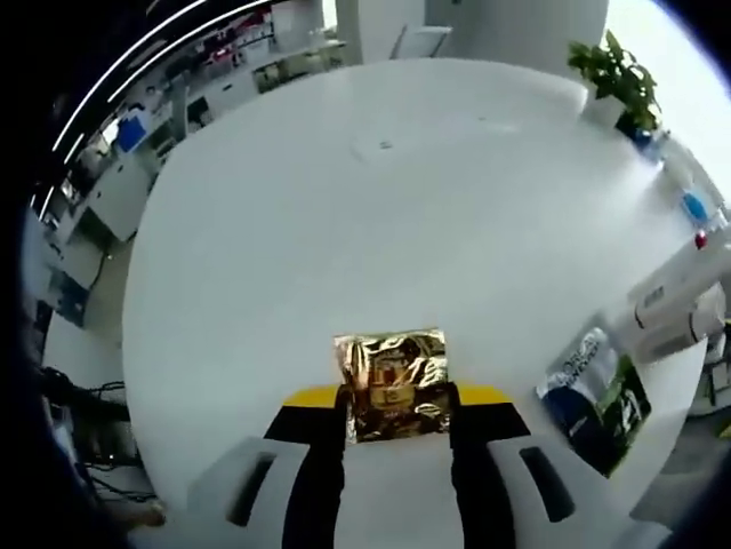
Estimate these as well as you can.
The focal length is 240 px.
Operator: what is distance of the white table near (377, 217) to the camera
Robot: It's 9.4 inches away.
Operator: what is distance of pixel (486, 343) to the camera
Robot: It's 7.1 inches away.
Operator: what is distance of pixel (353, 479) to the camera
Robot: It's 5.3 inches away.
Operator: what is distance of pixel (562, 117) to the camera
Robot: It's 15.9 inches away.
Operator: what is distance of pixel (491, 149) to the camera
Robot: It's 11.7 inches away.
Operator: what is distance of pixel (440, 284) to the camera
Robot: It's 8.1 inches away.
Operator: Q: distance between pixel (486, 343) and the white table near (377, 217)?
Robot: Roughly 6.2 inches in a straight line.
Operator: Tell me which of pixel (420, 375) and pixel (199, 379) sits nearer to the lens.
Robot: The nearer one is pixel (420, 375).
